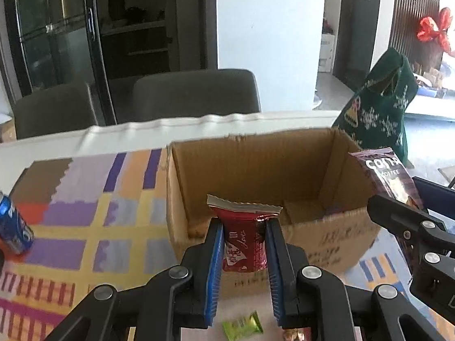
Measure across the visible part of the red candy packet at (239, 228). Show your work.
Physical size ≈ 3.6 cm
Opposite edges: (232, 271), (244, 202)
Apparent size = √((244 - 232)² + (271 - 202)²) = 70 px
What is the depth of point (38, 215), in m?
0.369
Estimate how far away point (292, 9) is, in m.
1.166
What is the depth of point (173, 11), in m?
1.301
